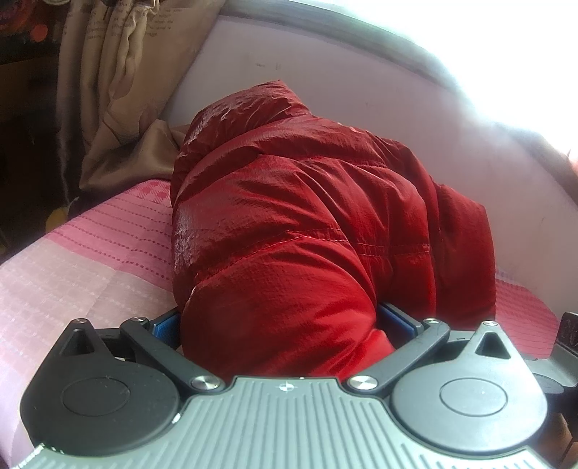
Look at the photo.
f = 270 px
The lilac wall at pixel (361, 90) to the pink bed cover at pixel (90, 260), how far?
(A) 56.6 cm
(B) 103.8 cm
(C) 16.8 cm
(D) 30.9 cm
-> A
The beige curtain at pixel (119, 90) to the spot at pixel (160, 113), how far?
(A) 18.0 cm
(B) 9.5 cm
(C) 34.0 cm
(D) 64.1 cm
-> A
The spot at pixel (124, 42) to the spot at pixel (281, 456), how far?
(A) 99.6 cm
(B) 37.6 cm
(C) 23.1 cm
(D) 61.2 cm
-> D
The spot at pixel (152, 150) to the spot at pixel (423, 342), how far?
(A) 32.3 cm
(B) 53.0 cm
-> B
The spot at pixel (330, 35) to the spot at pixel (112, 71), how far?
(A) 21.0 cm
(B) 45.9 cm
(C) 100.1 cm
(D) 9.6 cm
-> B
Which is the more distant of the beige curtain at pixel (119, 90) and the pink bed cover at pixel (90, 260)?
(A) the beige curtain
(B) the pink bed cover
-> A
